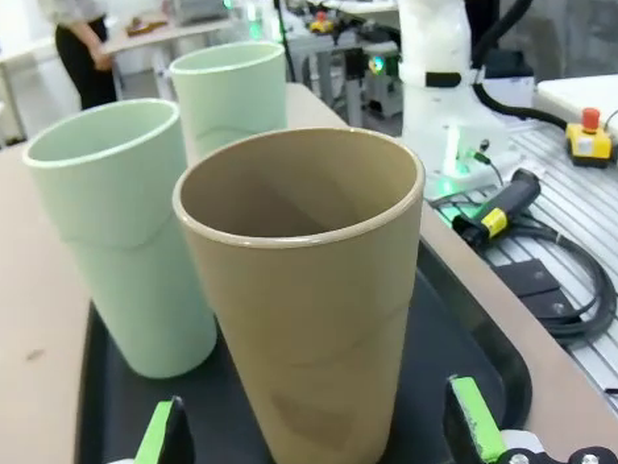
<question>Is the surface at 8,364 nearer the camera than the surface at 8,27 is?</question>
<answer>yes</answer>
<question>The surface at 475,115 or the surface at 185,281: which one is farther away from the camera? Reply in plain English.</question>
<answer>The more distant is the surface at 475,115.</answer>
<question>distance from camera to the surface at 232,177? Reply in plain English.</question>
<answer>About 7.4 inches.</answer>
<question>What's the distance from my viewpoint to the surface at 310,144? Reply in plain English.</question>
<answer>It's about 7.6 inches away.</answer>
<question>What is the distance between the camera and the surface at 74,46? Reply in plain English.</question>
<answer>Somewhere near 78.1 inches.</answer>
